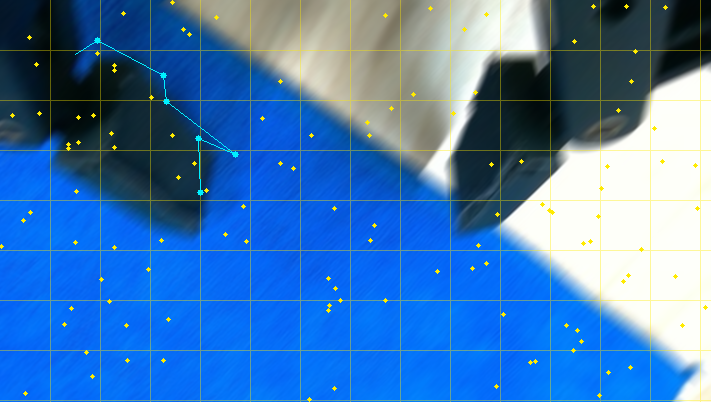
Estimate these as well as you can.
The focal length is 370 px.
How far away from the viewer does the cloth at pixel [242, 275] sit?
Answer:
It's about 12cm away.
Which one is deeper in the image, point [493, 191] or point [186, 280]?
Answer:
Point [186, 280] is further.
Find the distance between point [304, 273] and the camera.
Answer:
It's about 12cm away.
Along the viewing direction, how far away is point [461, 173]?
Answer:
Close to 9cm.
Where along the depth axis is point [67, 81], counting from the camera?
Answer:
It's 6cm away.
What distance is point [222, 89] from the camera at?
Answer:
It's 10cm away.
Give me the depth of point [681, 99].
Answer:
About 11cm.
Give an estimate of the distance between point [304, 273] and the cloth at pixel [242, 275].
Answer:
Close to 2cm.
